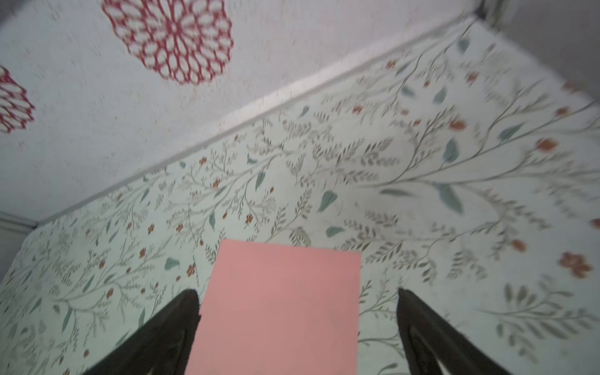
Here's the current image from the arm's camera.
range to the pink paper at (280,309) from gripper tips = 16cm
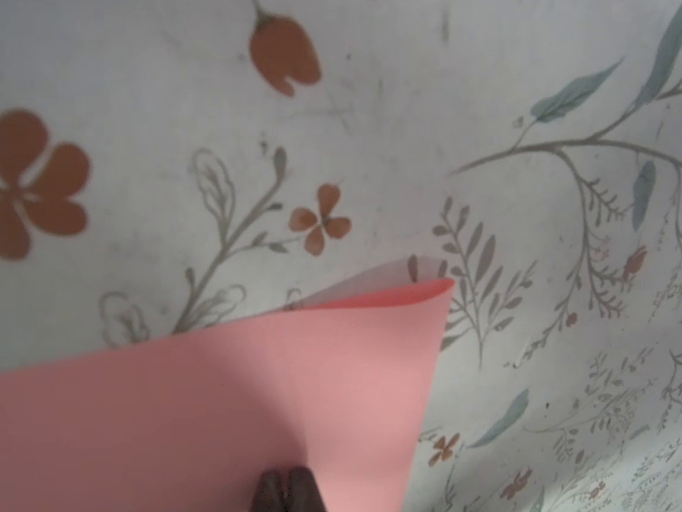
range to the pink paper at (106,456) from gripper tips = 4cm
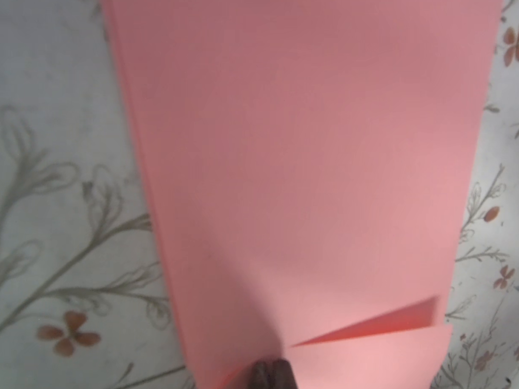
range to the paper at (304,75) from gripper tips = 9cm
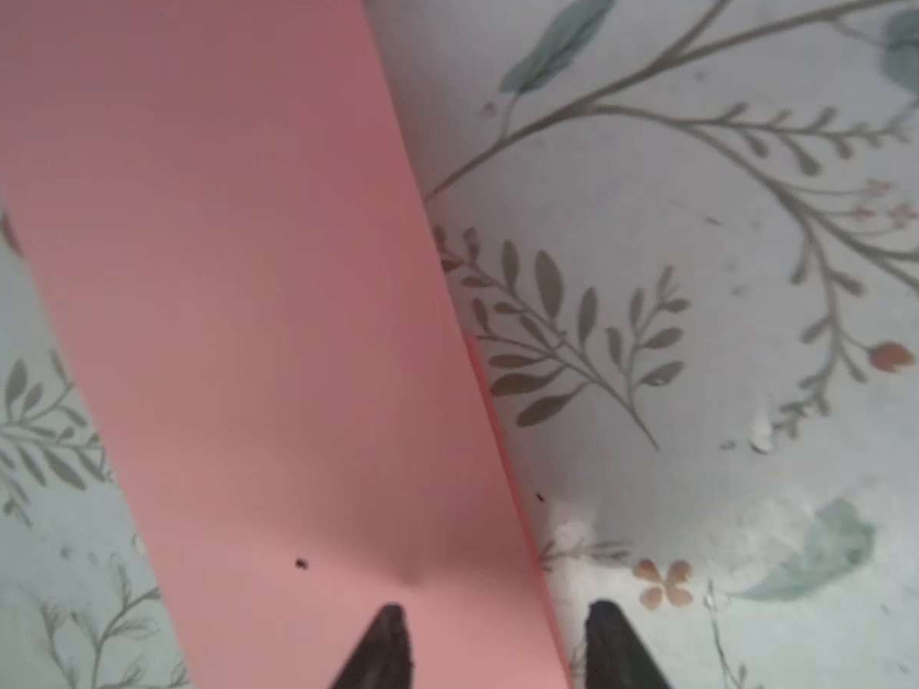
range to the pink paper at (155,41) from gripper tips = 12cm
